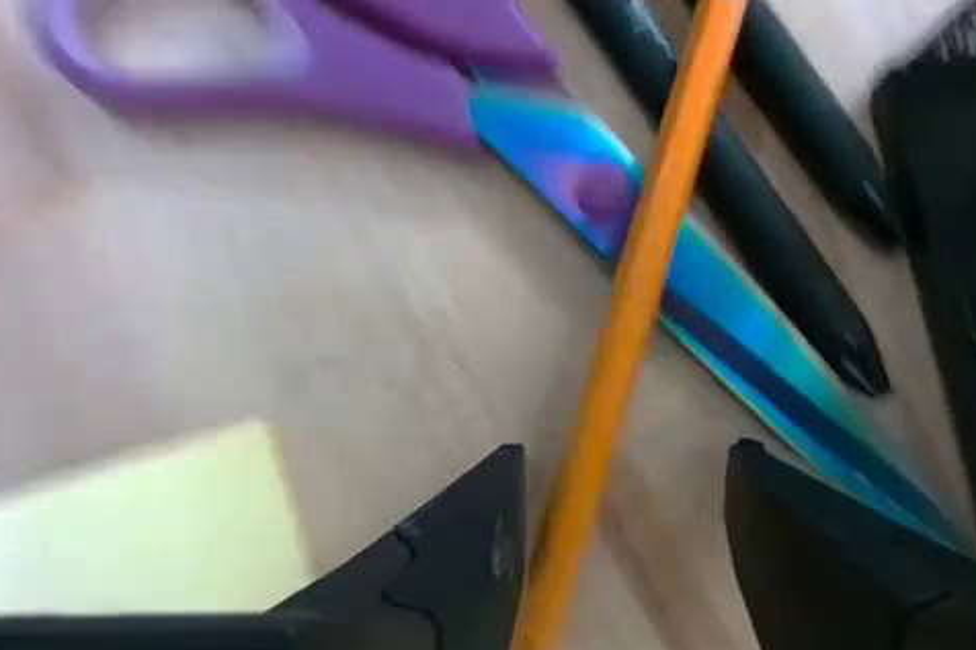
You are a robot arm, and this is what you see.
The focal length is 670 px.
Input: Suppose the frame were flipped horizontally; would the scissors @ (435,91) then be leftward of the orange pencil @ (630,329)?
Output: No.
Input: After the wrist spins the camera half a turn around its viewing axis, where would the orange pencil @ (630,329) be relative to the scissors @ (435,91): left or right?
Output: Left.
